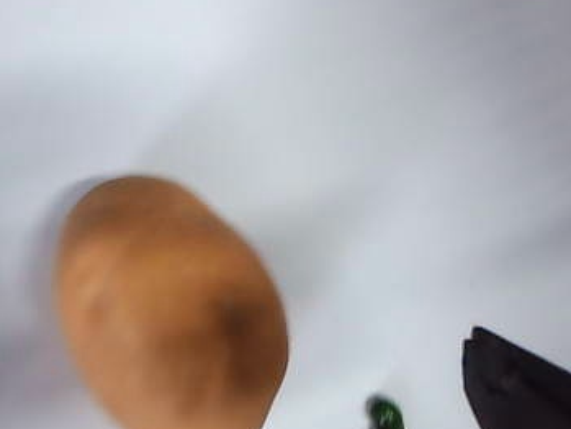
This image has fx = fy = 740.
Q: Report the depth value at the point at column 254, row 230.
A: The z-distance from the camera to the point at column 254, row 230 is 11 inches.
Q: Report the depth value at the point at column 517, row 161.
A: The z-distance from the camera to the point at column 517, row 161 is 13 inches.
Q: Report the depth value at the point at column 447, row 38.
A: The z-distance from the camera to the point at column 447, row 38 is 13 inches.
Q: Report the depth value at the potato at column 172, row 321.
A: The z-distance from the camera to the potato at column 172, row 321 is 8 inches.
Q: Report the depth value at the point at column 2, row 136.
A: The z-distance from the camera to the point at column 2, row 136 is 11 inches.
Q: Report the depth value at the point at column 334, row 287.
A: The z-distance from the camera to the point at column 334, row 287 is 11 inches.
